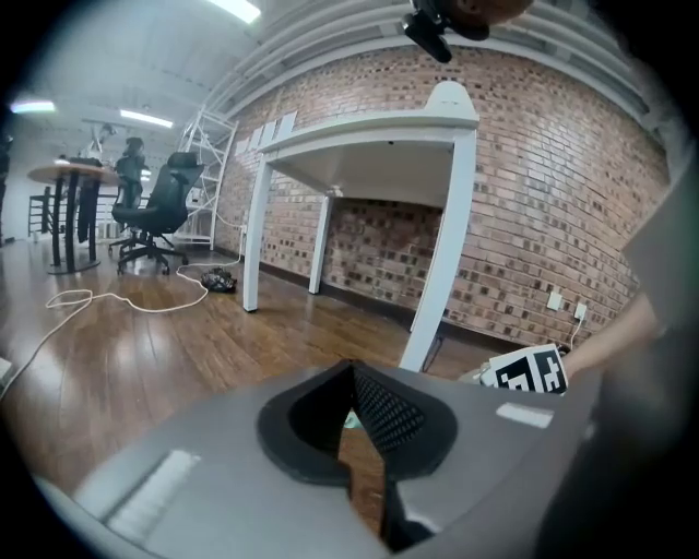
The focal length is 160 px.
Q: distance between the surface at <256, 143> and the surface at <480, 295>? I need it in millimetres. ~2543 mm
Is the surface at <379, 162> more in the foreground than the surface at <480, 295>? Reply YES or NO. YES
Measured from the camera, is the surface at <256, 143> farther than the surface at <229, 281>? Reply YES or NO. YES
